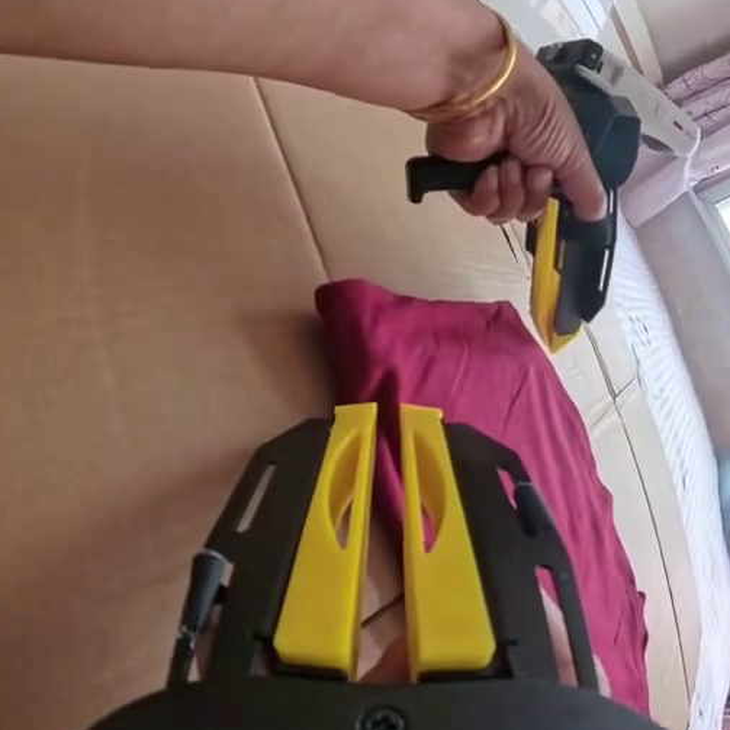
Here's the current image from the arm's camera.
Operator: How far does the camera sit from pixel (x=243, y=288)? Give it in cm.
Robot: 27.9 cm.
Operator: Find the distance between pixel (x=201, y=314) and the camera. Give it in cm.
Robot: 25.2 cm.
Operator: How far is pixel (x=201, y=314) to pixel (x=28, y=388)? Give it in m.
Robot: 0.115 m.
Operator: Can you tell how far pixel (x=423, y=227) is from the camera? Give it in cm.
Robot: 47.6 cm.
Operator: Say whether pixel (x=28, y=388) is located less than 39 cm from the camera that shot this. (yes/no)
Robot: Yes.
